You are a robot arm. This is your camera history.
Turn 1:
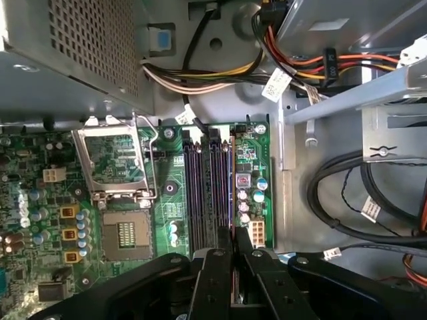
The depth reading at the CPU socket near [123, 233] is 21.2 cm.
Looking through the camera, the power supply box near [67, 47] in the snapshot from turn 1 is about 9.2 cm away.
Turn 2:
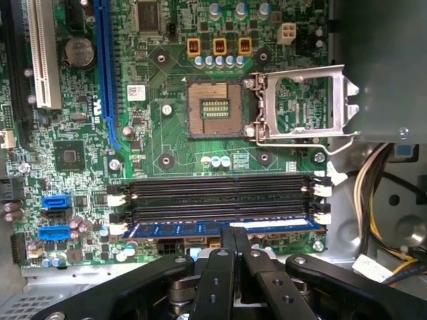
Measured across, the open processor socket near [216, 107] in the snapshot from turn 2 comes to 3.9 cm.
